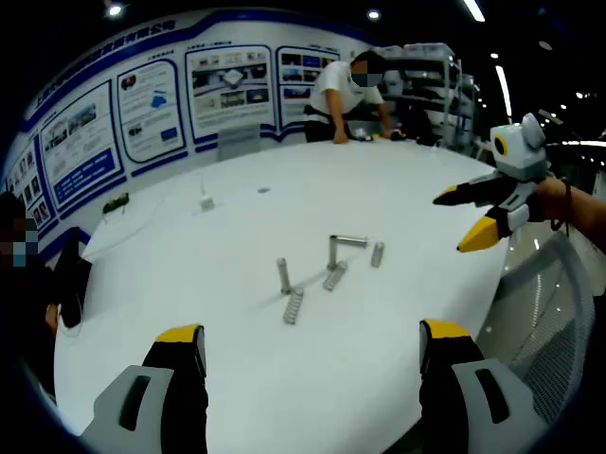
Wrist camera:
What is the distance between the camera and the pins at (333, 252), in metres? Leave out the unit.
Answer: 0.284
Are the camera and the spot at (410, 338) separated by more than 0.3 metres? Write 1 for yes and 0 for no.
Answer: 0
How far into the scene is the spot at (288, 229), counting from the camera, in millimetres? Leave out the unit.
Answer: 402
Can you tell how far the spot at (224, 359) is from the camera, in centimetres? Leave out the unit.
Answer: 18.5
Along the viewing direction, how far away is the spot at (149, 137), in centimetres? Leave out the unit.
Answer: 137.5
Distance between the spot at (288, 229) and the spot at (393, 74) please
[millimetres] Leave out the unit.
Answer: 3035
